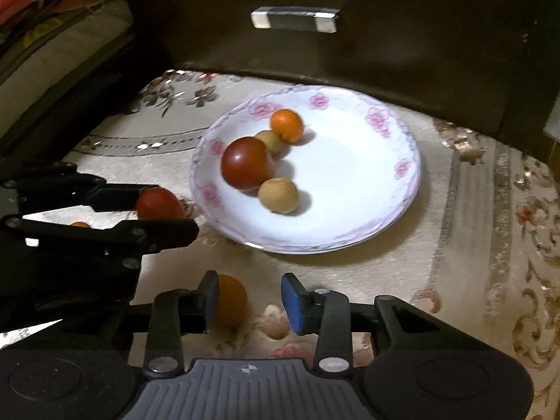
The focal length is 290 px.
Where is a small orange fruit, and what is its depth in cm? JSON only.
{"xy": [287, 123], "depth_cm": 24.0}
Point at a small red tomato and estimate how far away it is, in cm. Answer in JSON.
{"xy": [156, 202], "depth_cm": 17.1}
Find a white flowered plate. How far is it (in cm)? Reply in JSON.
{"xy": [354, 167], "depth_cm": 22.4}
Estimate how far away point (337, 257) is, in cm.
19.0
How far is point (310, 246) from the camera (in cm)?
16.8
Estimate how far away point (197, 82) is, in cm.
36.5
